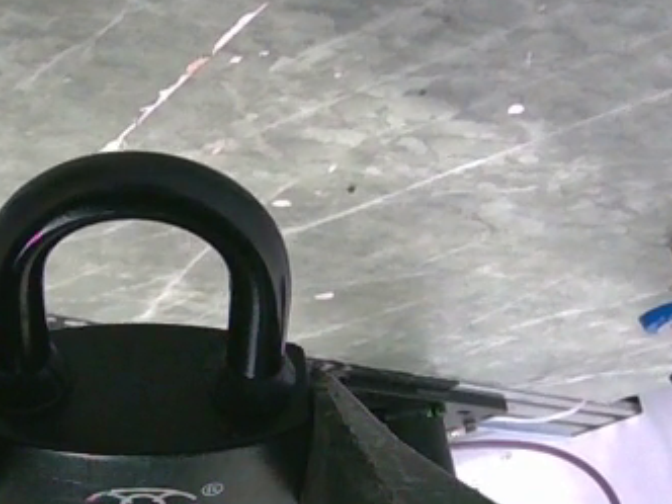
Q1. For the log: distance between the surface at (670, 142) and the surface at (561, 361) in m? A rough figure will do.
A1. 0.30

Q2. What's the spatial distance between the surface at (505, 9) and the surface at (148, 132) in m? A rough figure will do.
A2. 0.12

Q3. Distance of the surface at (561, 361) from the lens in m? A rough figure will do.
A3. 0.65

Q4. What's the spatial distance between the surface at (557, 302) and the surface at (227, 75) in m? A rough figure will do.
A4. 0.31

